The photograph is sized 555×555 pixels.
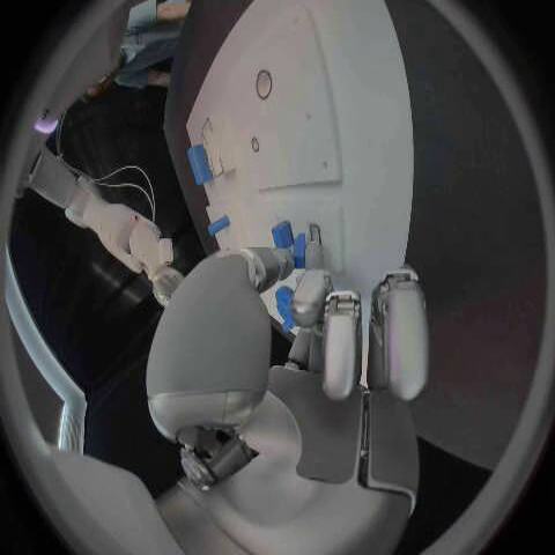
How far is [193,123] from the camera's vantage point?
0.219 metres

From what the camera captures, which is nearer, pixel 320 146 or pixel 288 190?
pixel 320 146

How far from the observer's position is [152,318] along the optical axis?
42.40 inches

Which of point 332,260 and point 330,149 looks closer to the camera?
point 330,149

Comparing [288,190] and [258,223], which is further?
[258,223]

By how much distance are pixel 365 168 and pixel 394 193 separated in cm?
2.4

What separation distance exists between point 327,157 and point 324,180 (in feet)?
0.049

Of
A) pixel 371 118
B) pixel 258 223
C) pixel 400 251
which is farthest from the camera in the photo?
pixel 258 223

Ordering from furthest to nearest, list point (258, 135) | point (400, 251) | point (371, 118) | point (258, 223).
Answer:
point (258, 223) → point (258, 135) → point (400, 251) → point (371, 118)

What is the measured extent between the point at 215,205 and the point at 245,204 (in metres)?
0.123

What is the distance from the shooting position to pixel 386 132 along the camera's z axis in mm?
67

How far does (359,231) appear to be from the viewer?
4.49 inches

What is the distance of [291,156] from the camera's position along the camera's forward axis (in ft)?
0.387

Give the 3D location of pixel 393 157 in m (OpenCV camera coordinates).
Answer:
(0.071, -0.060, 0.071)

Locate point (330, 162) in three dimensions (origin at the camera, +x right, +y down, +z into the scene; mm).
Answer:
(36, -66, 98)

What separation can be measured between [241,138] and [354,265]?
6.52 inches

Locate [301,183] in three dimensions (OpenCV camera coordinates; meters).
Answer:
(0.018, -0.065, 0.124)

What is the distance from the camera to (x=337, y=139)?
8.9 centimetres

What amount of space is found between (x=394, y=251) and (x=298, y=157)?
0.096 meters

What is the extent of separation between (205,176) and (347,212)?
0.825 ft

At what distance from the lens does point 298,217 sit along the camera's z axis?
14.9 cm

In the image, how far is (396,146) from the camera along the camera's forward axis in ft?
0.219

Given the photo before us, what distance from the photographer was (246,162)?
165mm
